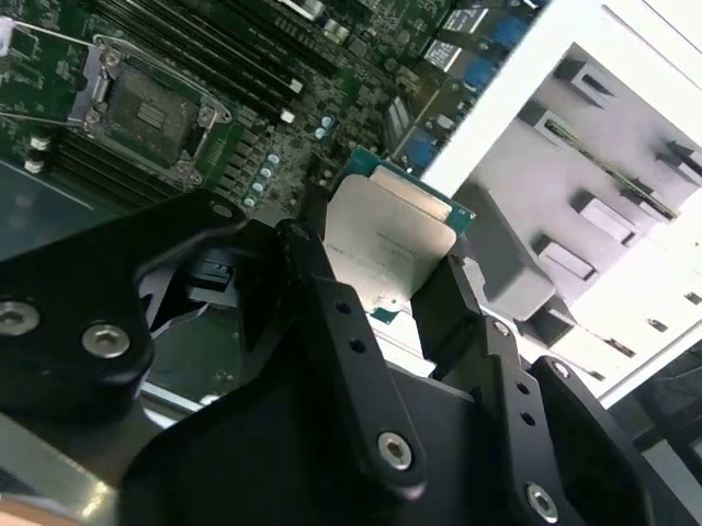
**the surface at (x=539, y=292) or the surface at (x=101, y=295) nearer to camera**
surface at (x=101, y=295)

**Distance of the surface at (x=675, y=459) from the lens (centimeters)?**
158.4

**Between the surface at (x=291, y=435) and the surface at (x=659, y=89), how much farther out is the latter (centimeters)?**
24.8

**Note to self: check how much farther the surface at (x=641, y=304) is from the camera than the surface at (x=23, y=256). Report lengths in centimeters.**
34.8

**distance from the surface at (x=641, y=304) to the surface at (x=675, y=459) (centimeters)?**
164.1

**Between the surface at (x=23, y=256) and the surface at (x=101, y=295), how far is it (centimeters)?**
1.4

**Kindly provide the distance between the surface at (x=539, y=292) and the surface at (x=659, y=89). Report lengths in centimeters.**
20.4

